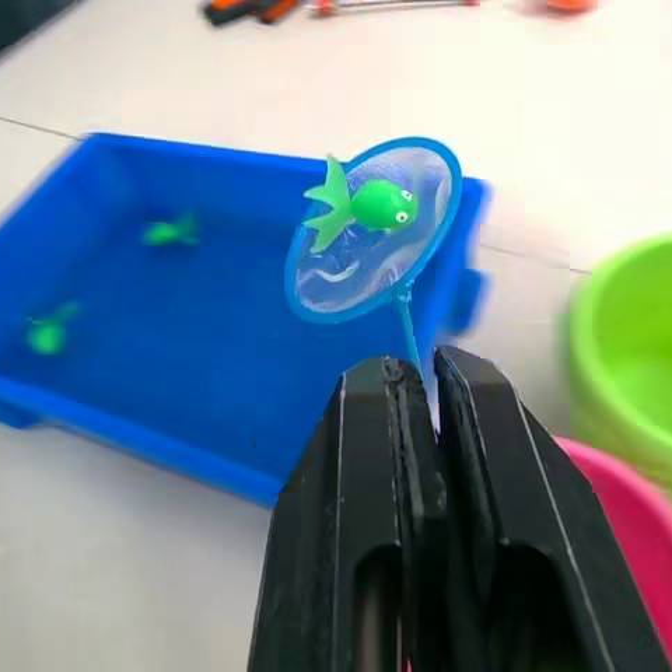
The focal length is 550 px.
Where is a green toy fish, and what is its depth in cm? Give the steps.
Pixel: (184, 230)
Endpoints: (147, 229), (196, 229)
Span in pixels = 196 - 147 = 49 px
Actual span: about 3.6 cm
Depth = focal length * actual span / span in pixels = 550 * 3.6 / 49 = 40.4 cm
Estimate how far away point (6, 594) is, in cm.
28.1
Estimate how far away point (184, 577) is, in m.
0.265
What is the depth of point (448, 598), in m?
0.062
